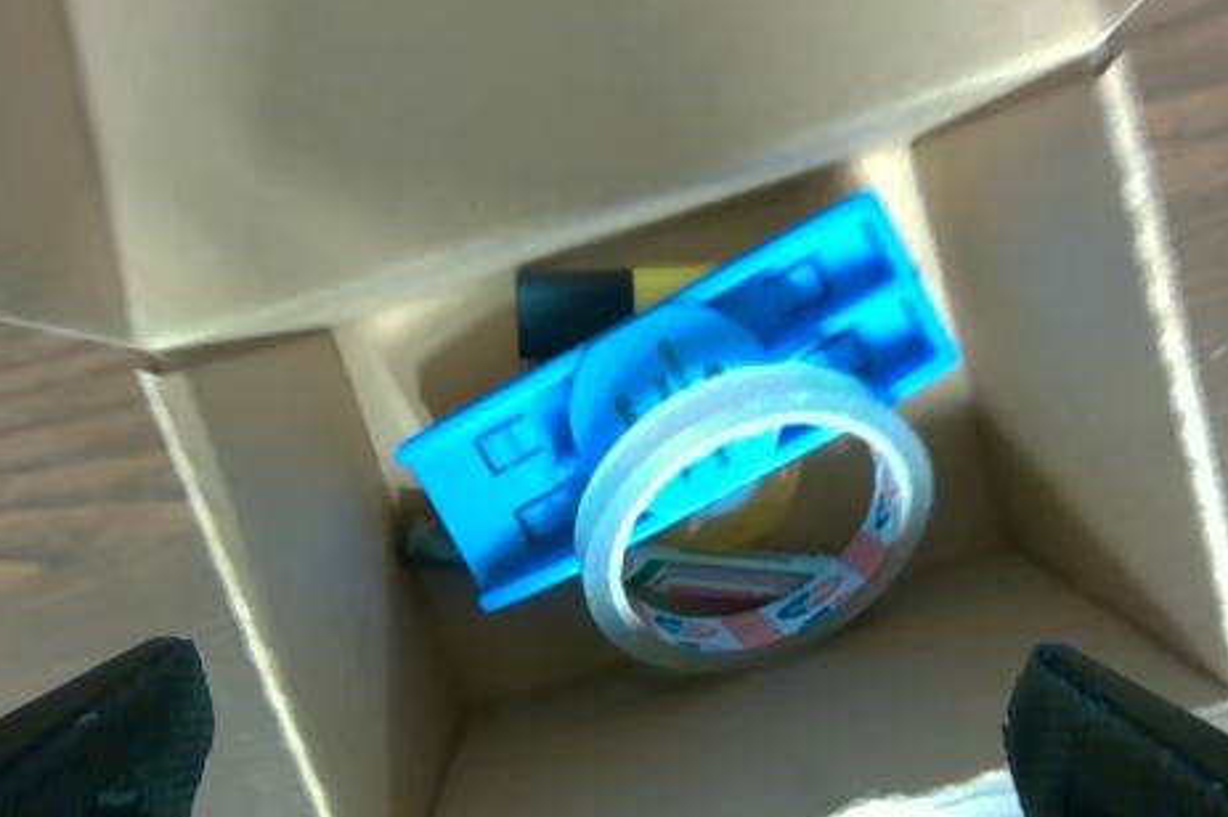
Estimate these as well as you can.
In the frame, the tape roll @ (757, 399) relative to the box lid @ (285, 112) is on the right.
Along the image's vertical axis, the box lid @ (285, 112) is displaced from the tape roll @ (757, 399) in this direction: up.
